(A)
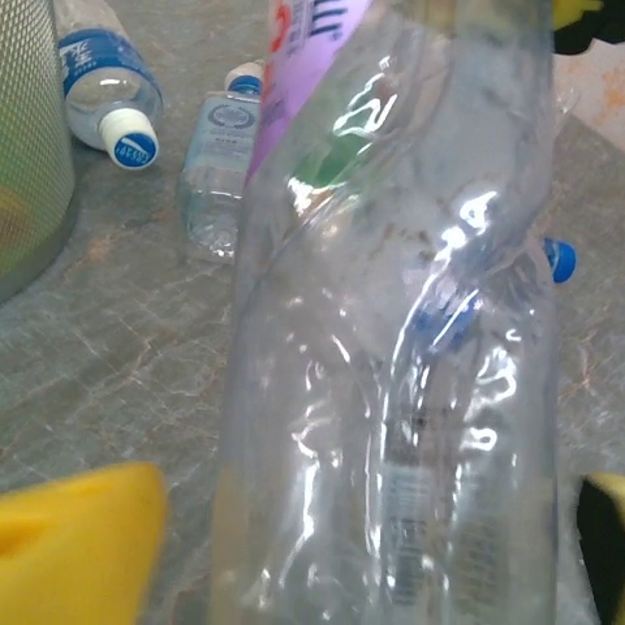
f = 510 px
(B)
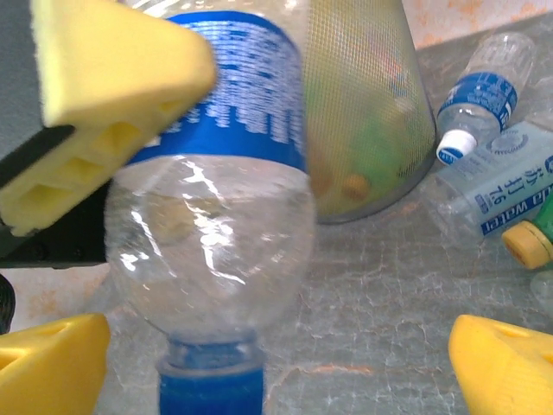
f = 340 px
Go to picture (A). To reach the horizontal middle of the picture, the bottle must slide right.
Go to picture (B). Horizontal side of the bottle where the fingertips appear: left
